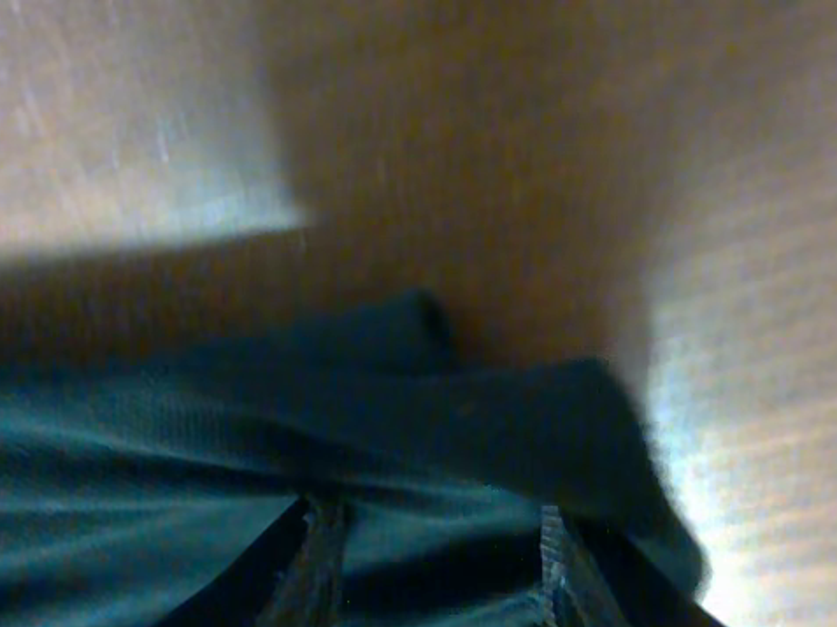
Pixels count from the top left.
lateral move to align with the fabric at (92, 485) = 5.5cm to the left
